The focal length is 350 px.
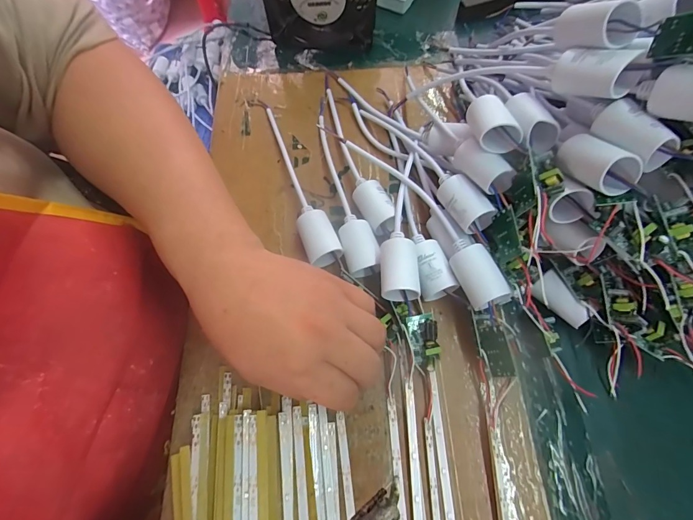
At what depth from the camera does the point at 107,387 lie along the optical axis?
9.06 inches

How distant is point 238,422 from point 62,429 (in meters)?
0.10

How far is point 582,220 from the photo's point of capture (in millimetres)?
246

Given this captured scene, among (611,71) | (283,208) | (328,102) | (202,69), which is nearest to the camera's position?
(611,71)

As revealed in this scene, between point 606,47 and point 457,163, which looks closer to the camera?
point 606,47

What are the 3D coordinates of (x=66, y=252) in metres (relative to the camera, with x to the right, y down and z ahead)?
(-0.173, -0.005, 0.218)

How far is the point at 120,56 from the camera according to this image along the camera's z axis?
26.3cm

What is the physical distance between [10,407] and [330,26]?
17.26 inches

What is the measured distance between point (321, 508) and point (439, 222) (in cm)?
22.4

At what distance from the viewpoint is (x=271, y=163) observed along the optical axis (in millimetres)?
357

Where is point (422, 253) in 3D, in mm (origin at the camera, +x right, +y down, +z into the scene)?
(60, -5, 281)

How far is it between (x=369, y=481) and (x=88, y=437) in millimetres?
184

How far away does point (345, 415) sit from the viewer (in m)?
0.26

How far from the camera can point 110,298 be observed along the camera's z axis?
9.19 inches

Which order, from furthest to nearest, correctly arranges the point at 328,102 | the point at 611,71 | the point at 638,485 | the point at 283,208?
the point at 328,102 → the point at 283,208 → the point at 638,485 → the point at 611,71

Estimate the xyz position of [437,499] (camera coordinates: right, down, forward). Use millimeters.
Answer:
(61, 161, 237)

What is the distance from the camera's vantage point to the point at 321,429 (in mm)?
257

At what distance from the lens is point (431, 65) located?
15.50 inches

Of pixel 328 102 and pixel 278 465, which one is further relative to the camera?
pixel 328 102

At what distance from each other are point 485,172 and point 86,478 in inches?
13.12

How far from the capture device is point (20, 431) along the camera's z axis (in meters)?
0.20

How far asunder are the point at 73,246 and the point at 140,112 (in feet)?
0.35

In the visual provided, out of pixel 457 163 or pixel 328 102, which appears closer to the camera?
pixel 457 163
